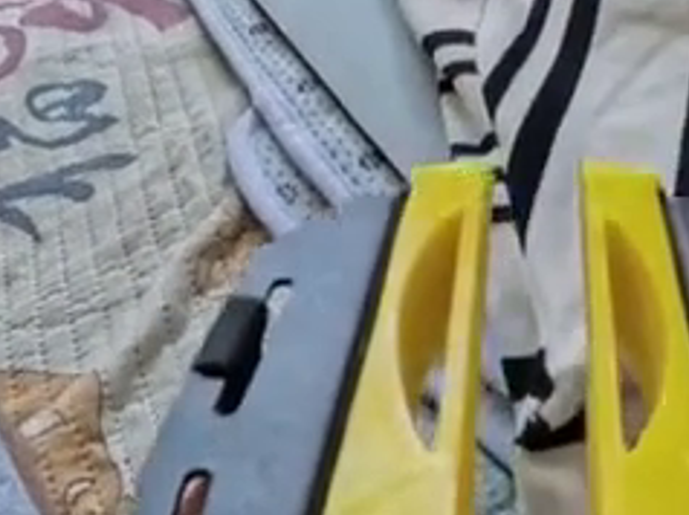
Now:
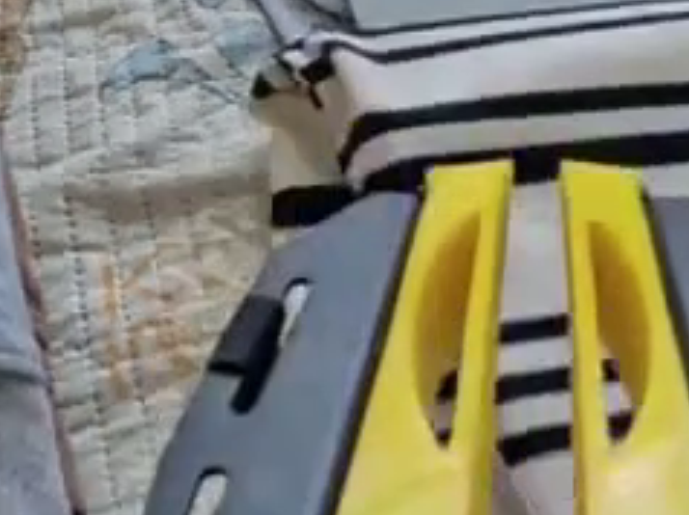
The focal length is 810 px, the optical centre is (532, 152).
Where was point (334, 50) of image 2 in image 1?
out of view
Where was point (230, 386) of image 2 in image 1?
on the gripper
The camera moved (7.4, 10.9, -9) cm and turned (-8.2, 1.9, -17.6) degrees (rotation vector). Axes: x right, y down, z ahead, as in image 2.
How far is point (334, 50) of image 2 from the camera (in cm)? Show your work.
Same point in image 1: out of view, so can't triangulate
Depth ≈ 28.9 cm
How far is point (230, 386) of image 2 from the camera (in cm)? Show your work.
Same point in image 1: it moves with the camera, so can't triangulate
Depth ≈ 8.3 cm
